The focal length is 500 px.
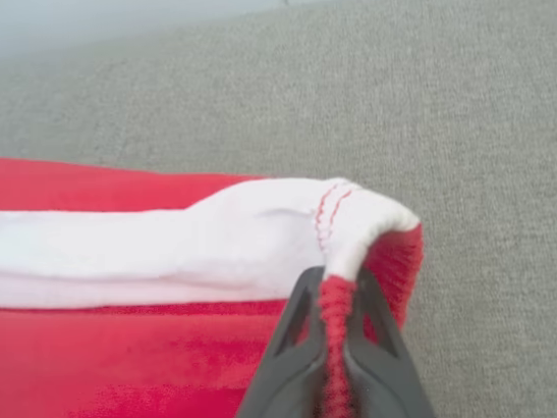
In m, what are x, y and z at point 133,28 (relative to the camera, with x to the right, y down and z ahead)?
(-0.136, -0.172, 0.503)

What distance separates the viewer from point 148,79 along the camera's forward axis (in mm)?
296

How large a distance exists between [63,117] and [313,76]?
0.462 ft

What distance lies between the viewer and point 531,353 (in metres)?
0.153

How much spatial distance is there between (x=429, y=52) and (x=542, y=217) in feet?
0.355

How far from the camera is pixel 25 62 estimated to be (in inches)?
13.66

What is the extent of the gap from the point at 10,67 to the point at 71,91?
2.81 inches

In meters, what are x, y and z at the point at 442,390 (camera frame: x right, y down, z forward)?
(0.053, 0.060, 0.156)

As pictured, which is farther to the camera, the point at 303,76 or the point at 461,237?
the point at 303,76

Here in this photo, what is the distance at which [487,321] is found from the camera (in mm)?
162

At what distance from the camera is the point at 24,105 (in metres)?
0.313

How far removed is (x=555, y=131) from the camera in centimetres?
19.4

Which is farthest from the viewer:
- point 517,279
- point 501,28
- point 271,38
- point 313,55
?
point 271,38

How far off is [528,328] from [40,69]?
0.320 m

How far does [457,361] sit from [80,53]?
296 millimetres

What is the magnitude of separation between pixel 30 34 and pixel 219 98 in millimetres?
352

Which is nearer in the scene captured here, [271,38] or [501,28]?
[501,28]

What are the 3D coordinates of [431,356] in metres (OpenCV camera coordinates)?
(0.052, 0.050, 0.162)

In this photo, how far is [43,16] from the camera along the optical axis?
50.2 cm

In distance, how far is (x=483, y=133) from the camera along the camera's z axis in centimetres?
20.4

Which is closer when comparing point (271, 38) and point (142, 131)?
point (142, 131)

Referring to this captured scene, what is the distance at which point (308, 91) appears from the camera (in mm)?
250

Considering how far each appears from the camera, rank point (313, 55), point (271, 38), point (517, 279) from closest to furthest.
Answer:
point (517, 279) → point (313, 55) → point (271, 38)
